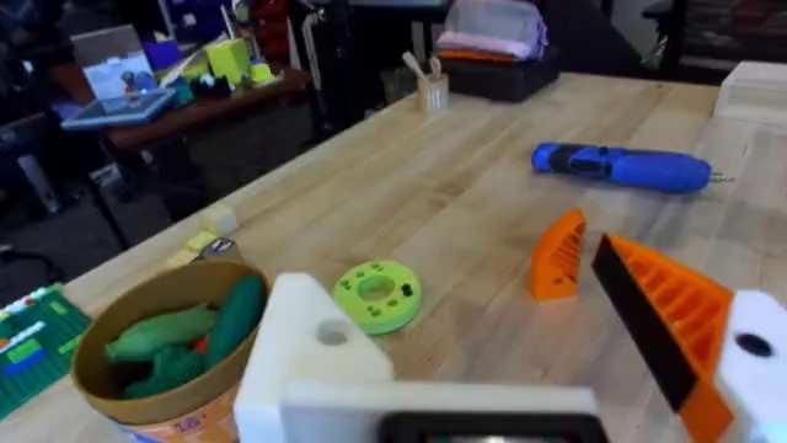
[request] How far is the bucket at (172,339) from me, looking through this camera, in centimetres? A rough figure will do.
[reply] About 36 cm.
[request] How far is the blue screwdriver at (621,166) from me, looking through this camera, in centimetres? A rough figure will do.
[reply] About 56 cm.
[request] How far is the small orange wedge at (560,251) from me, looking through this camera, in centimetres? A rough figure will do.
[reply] About 41 cm.
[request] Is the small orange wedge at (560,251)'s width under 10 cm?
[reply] Yes.
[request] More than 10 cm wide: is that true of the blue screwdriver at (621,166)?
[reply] No.
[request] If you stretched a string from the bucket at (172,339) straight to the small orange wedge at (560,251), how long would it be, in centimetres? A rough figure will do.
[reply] About 34 cm.
